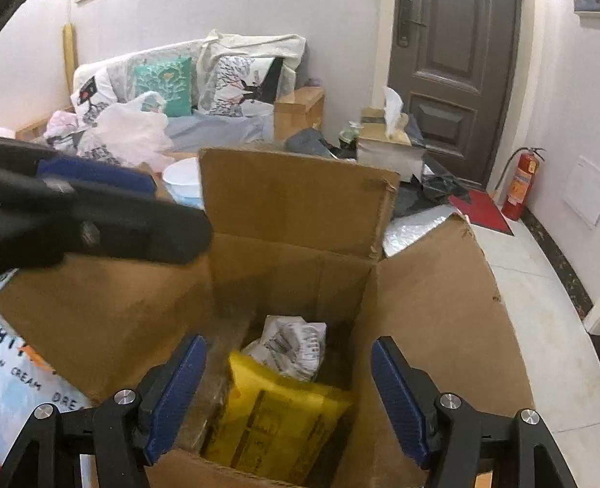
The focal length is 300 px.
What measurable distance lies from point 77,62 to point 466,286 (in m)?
2.773

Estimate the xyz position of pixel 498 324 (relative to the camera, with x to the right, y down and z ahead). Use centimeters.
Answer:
(8.4, 3.2, 10.2)

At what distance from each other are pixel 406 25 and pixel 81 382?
6.994 ft

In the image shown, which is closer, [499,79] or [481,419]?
[481,419]

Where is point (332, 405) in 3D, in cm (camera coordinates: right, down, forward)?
(2.0, 9.7, 16.1)

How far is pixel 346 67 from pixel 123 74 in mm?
1443

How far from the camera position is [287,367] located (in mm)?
197

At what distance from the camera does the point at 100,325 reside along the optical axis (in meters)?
0.129

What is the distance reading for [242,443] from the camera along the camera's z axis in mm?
158

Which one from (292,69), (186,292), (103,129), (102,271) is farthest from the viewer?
(292,69)

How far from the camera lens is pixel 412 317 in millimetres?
148

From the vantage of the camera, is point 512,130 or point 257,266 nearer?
point 257,266

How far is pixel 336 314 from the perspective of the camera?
0.243 meters

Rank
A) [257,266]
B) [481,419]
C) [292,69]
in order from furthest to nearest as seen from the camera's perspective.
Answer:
1. [292,69]
2. [257,266]
3. [481,419]

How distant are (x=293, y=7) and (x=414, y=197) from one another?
162.2 cm

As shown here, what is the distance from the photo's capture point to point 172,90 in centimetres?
146.3

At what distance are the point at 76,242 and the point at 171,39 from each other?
209.5 centimetres

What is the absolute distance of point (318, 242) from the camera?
0.693ft

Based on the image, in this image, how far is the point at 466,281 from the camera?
13.2 centimetres

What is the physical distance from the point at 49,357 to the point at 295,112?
42.45 inches

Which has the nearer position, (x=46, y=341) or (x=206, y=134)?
(x=46, y=341)

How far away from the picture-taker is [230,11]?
1.365 metres

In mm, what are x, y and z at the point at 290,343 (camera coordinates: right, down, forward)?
(-7, 72, 209)
